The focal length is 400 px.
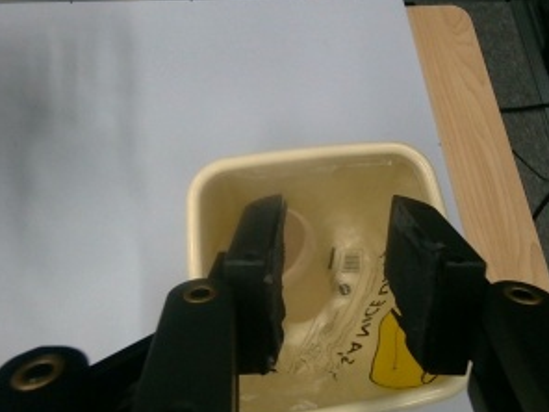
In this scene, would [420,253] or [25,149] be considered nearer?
[420,253]

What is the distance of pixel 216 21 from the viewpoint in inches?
17.71

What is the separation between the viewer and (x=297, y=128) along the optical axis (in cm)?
42.1

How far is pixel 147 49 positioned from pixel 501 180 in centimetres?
41.3

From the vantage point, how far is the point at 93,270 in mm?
370

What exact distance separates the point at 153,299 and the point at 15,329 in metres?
0.12

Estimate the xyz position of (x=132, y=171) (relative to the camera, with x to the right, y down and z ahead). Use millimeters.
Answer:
(-136, -33, 397)

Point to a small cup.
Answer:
[301, 242]

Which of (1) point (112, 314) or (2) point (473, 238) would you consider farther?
(2) point (473, 238)

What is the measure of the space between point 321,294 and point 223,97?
22.5cm

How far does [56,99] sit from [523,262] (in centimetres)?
51.5

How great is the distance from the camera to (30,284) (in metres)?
0.36

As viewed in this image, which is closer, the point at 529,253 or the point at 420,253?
the point at 420,253

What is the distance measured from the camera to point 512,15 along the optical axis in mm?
1303

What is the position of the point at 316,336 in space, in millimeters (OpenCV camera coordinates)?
(36, 112, 341)

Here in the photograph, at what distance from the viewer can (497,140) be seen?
0.45 meters

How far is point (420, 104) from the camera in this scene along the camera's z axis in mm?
439

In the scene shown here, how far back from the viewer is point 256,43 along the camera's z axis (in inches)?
17.55
